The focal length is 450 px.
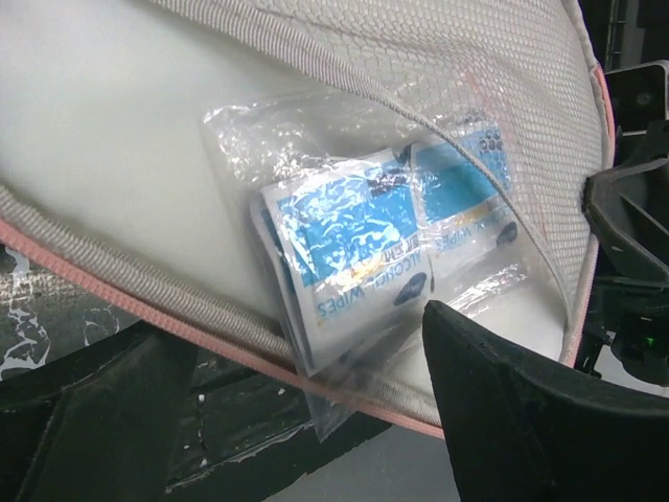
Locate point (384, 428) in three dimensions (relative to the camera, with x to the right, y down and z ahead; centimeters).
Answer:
(5.5, 19.7, 50.2)

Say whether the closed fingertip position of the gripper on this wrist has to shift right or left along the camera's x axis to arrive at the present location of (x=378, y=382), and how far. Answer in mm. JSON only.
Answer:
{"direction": "right", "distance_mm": 21}

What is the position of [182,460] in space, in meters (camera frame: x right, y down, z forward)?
(-0.115, 0.158, 0.333)

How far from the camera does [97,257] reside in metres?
0.091

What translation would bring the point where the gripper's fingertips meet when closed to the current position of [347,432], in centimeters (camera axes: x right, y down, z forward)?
(2.1, 16.5, 30.8)

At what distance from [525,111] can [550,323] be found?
0.089 metres

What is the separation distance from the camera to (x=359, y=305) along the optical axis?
126mm

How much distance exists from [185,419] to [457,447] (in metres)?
0.269

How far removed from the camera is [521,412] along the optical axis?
0.081 metres

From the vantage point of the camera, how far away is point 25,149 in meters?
0.086

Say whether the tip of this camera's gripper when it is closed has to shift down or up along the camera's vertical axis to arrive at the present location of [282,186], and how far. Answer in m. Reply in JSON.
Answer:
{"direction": "up", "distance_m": 0.035}

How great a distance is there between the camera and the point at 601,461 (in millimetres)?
59

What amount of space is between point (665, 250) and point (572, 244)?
0.079 meters

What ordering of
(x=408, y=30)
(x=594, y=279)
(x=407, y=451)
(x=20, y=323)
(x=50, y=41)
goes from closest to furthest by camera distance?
(x=50, y=41), (x=408, y=30), (x=20, y=323), (x=594, y=279), (x=407, y=451)

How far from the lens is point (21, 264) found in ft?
0.790

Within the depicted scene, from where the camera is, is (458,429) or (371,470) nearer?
(458,429)

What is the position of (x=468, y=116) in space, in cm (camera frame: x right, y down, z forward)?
(4.4, -4.4, 15.0)

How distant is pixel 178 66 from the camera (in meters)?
0.102

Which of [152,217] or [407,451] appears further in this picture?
[407,451]

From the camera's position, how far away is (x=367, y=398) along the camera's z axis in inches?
5.20

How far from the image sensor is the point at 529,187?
173 millimetres

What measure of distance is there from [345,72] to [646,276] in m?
0.211

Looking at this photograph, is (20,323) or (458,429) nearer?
(458,429)

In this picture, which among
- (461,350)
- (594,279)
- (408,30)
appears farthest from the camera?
(594,279)

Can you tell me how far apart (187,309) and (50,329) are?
205 millimetres

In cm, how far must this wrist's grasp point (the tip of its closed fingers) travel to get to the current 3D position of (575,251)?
13.1

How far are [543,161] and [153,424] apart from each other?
0.550ft
